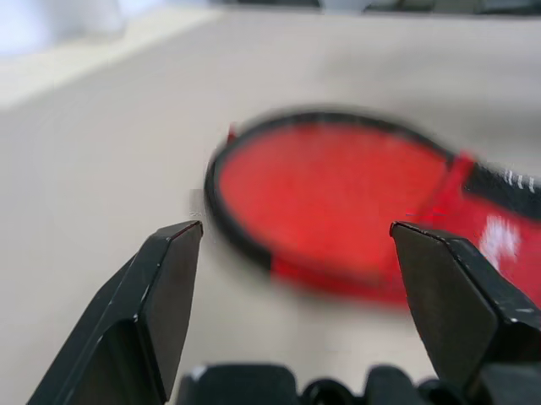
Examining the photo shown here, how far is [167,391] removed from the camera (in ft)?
0.224

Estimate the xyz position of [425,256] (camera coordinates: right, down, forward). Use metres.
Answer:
(0.039, 0.013, 0.084)

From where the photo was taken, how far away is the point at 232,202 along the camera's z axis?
0.219 m

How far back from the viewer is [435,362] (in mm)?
76

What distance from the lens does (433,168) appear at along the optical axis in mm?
250

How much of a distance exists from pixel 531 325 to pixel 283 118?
0.264m

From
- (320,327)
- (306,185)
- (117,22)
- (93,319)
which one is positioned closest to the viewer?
(93,319)

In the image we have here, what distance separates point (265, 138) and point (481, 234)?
0.173 meters

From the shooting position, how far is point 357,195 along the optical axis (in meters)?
0.231

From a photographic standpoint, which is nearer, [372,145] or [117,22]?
[372,145]

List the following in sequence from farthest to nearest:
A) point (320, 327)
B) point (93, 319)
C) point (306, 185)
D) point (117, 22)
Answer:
point (117, 22) → point (306, 185) → point (320, 327) → point (93, 319)

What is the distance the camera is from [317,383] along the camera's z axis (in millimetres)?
60

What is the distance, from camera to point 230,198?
0.725ft

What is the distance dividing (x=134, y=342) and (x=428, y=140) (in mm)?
278

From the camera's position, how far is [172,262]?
0.075 metres

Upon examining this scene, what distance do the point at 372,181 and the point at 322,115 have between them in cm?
9.6

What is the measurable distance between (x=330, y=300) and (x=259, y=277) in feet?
0.135

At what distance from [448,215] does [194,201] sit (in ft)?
0.547

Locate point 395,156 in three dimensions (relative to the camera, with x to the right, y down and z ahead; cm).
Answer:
(9.9, -3.8, 26.5)

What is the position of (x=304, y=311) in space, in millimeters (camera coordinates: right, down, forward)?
(17, 56, 171)

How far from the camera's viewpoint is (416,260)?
0.293ft

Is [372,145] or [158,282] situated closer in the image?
[158,282]

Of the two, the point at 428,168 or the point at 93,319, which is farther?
the point at 428,168
